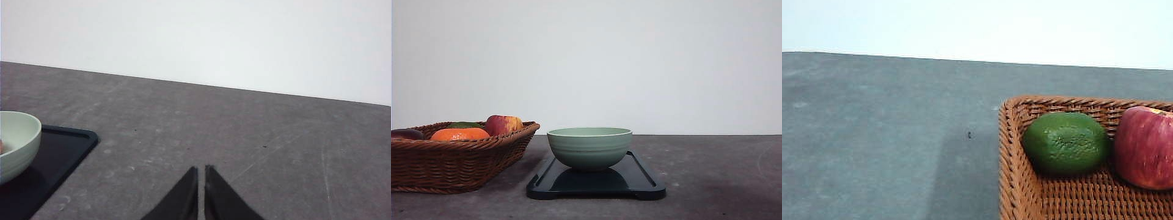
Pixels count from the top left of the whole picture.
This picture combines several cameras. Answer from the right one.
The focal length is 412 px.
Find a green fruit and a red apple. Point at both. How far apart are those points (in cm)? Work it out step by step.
Green fruit: at (1066, 143), depth: about 35.6 cm
Red apple: at (1157, 147), depth: about 33.9 cm
Gap in the image plane: about 7.3 cm
Depth gap = 35.6 - 33.9 = 1.7 cm
Total distance = sqrt(gap in the image plane^2 + depth gap^2) = sqrt(7.3^2 + 1.7^2) = 7.5 cm
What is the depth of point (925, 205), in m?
0.356
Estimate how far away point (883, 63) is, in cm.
67.9
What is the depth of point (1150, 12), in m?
0.694
